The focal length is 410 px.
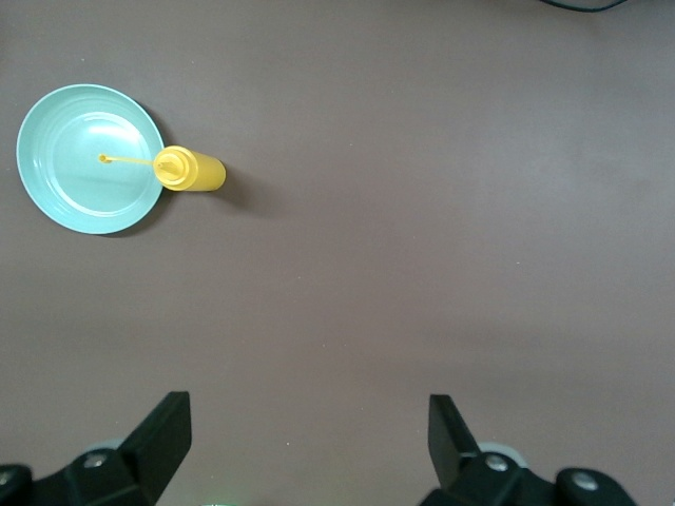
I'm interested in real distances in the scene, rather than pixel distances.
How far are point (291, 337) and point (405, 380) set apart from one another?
0.613ft

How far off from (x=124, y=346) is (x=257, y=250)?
0.250 m

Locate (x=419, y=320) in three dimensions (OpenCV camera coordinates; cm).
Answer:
(11.9, 10.0, 61.5)

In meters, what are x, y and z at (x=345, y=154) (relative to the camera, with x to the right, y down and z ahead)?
(0.008, -0.142, 0.579)

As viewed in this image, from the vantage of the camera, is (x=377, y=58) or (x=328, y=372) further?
(x=328, y=372)

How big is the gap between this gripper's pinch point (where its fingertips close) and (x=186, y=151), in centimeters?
36.0

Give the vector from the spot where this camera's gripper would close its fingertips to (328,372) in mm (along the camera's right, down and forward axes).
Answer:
(-7, 120, 459)

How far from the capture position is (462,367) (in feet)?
2.058

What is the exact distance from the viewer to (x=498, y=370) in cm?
63.0

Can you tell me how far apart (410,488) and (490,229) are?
432mm

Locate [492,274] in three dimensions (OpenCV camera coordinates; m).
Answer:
(0.227, 0.030, 0.609)

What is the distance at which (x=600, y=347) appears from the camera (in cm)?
62.9

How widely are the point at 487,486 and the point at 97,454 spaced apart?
0.100m

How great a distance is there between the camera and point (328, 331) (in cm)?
61.3

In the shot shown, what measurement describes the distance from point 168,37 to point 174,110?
0.316ft

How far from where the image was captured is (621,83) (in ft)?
1.891

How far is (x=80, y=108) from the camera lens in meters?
0.551

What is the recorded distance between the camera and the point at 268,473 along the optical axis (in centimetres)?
64.4

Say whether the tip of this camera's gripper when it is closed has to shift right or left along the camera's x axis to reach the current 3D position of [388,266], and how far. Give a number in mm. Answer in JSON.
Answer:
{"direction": "right", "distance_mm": 82}

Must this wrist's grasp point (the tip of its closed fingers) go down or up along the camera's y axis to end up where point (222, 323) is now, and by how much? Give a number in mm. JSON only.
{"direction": "down", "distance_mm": 42}

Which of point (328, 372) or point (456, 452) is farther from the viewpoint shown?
point (328, 372)

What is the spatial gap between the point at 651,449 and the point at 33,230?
1.011 metres

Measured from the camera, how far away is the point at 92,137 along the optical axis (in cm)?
56.1

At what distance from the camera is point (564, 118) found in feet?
1.905

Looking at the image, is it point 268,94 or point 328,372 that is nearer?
point 268,94
